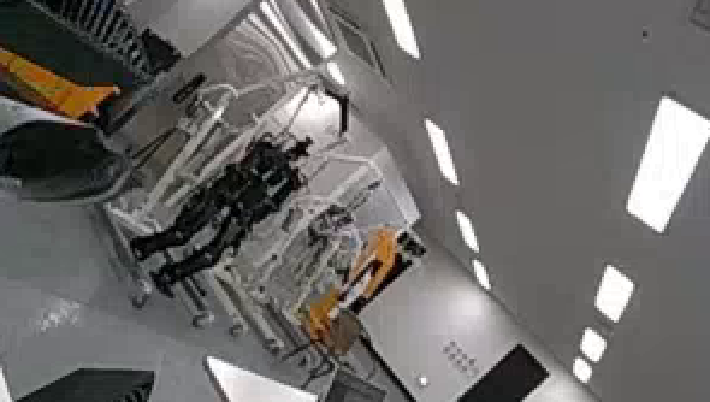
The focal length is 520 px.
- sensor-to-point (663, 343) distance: 4.85 m
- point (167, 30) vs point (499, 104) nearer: point (499, 104)
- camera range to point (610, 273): 4.69 m
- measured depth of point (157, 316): 3.10 m
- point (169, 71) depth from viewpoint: 5.24 m
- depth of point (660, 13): 2.28 m
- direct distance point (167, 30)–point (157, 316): 3.34 m
